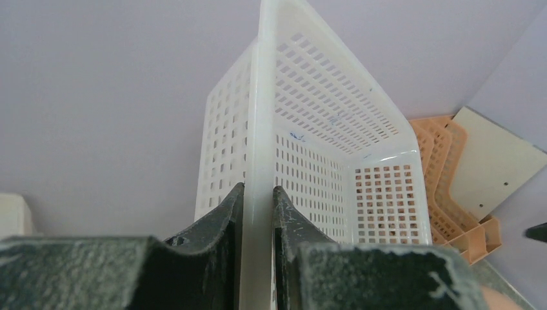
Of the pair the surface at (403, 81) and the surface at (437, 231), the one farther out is the surface at (437, 231).
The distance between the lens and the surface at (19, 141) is 33.7 centimeters.
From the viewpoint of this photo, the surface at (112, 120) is 37.3 centimeters away.
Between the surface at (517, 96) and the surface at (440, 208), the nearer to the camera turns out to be the surface at (517, 96).
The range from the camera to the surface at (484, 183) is 77.0 centimeters.
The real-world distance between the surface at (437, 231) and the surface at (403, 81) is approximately 45.3 centimeters.
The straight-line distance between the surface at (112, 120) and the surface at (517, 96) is 92.0 centimeters.
